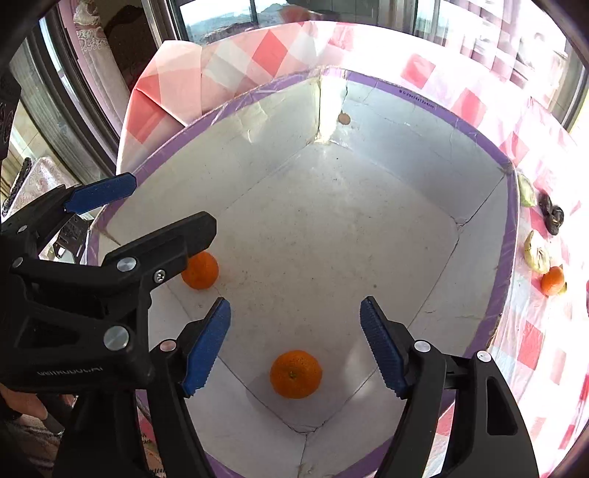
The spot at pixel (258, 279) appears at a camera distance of 0.232 m.
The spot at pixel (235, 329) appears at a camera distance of 0.210 m.
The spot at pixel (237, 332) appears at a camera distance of 0.208 m.
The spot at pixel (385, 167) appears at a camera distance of 0.275 m.
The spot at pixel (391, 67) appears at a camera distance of 0.258 m.
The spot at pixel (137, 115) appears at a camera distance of 0.163 m.
